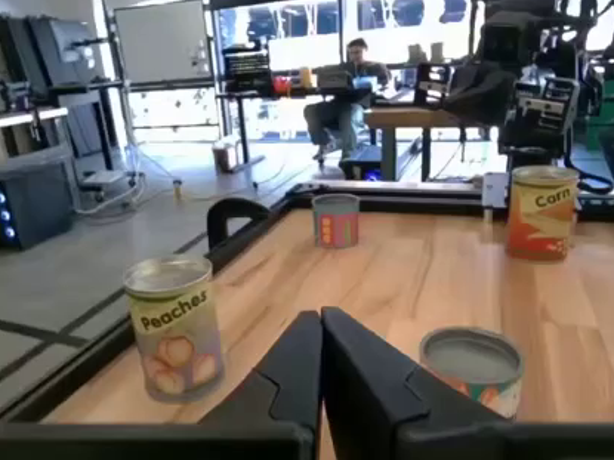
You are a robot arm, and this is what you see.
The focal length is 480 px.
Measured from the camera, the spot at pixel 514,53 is 0.55 m away.
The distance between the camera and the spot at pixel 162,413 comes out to 0.36 m.
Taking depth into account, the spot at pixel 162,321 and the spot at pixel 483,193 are 0.56 m apart.
